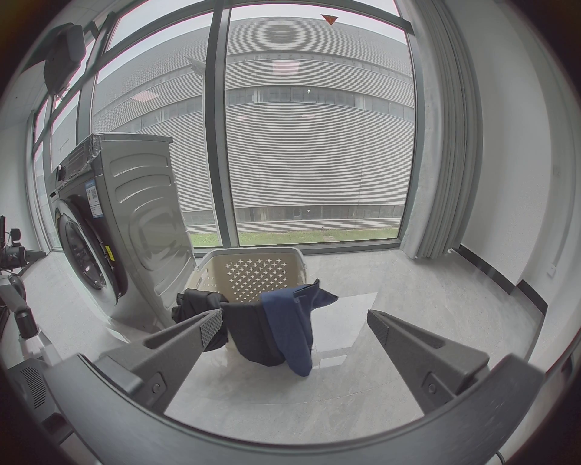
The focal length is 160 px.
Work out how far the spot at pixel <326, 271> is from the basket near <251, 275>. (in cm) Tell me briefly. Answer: 54.0 cm or so.
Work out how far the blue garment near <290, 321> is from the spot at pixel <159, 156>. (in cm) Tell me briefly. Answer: 75.9 cm or so.
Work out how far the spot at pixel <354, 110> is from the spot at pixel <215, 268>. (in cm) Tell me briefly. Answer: 125.5 cm or so.
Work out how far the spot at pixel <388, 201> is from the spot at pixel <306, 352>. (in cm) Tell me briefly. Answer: 122.8 cm or so.
